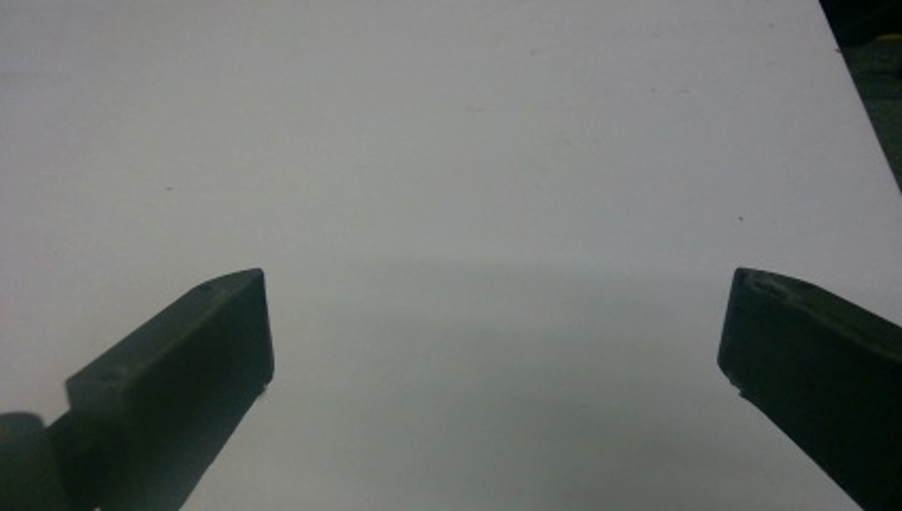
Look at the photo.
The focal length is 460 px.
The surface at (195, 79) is zero centimetres above the table.
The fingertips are six centimetres off the table.
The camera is sixteen centimetres above the table.
